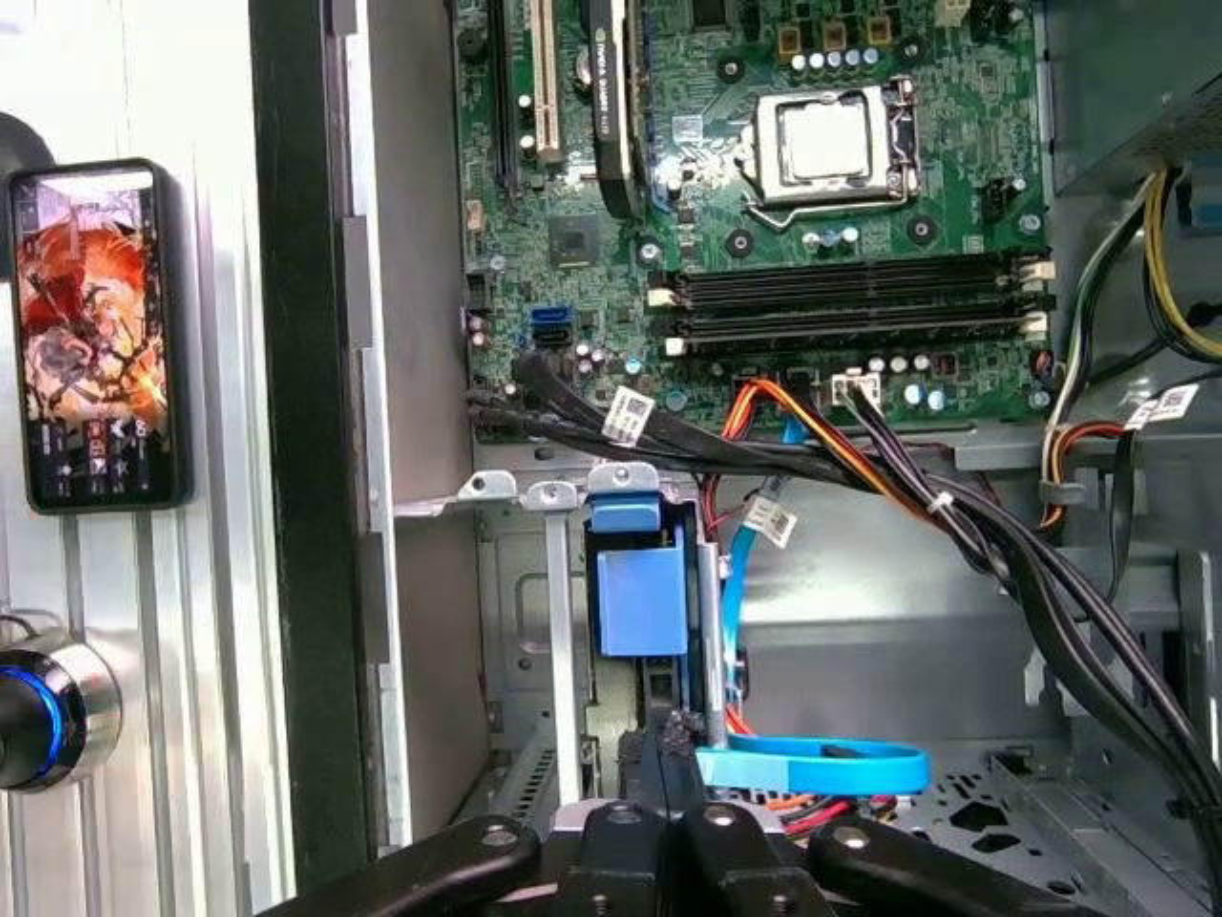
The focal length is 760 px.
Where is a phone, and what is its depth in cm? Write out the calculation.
Pixel: (96, 333)
Edges: (84, 164), (111, 511)
Span in pixels = √((111 − 84)² + (511 − 164)²) = 348 px
Physical span ≈ 16.7 cm
Distance = focal length × physical span / span in pixels = 760 × 16.7 / 348 = 36.5 cm
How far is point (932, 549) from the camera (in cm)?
33.3
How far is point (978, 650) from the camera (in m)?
0.330
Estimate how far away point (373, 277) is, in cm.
18.2
